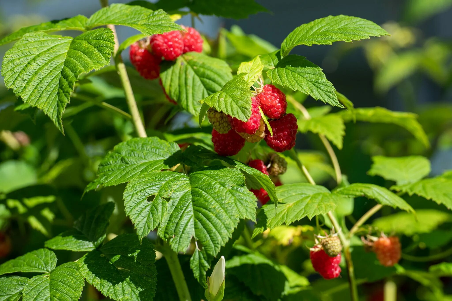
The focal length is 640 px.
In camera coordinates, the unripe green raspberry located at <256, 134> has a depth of 302mm.
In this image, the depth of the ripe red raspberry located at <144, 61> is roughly 358mm.
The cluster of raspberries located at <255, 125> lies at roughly 288mm from the camera.
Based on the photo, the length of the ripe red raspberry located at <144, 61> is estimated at 23mm.
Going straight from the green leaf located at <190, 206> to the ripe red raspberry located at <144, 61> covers 110mm.
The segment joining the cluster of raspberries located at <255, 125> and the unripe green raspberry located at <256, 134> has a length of 14mm.
